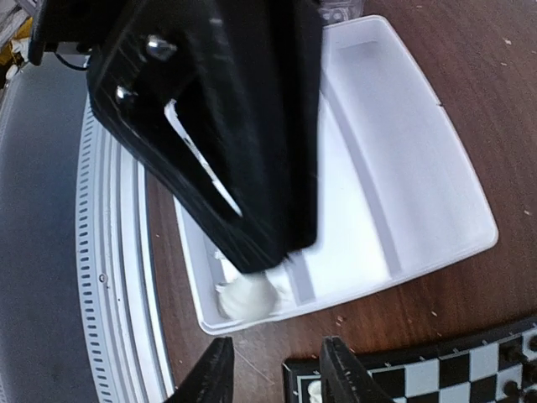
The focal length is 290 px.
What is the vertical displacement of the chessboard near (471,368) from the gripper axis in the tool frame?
129 millimetres down

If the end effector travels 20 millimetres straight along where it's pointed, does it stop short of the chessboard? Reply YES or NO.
YES

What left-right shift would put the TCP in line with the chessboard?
180 millimetres to the right

